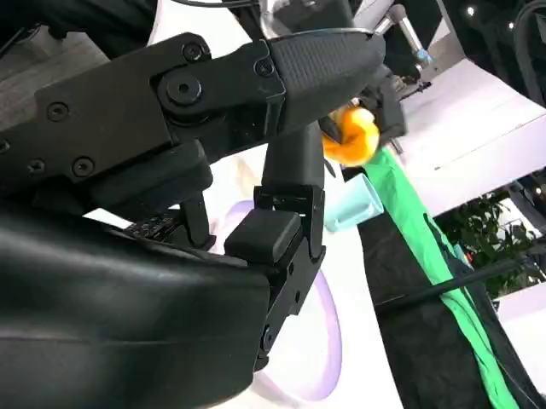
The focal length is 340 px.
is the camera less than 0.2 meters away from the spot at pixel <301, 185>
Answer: Yes.
